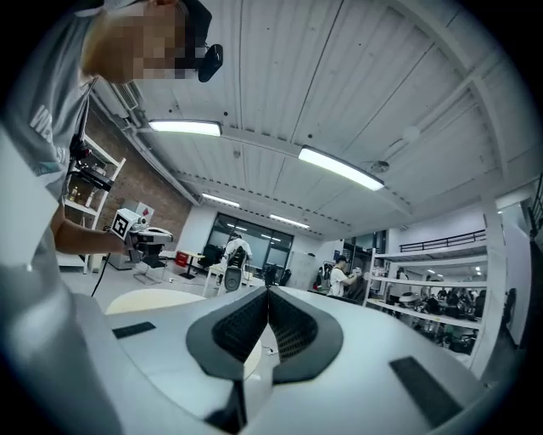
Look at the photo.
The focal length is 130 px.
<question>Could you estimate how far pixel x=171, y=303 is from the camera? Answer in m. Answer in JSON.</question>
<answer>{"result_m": 0.789}</answer>
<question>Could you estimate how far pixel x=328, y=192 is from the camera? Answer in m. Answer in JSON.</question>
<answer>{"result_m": 2.517}</answer>
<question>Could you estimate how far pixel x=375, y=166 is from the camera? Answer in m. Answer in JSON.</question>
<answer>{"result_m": 1.149}</answer>
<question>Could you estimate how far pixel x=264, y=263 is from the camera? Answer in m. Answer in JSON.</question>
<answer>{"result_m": 4.892}</answer>
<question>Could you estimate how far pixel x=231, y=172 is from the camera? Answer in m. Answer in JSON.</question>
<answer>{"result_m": 2.827}</answer>
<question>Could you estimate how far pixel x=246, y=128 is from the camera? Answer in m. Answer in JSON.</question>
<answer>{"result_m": 1.613}</answer>
